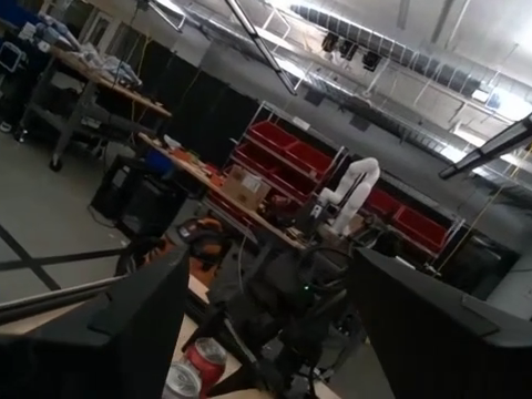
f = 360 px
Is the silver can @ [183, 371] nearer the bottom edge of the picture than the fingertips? yes
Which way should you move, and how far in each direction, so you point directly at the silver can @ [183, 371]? left 0.084 m and down 0.302 m
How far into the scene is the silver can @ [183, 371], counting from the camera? 0.455 m
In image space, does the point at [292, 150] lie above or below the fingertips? above
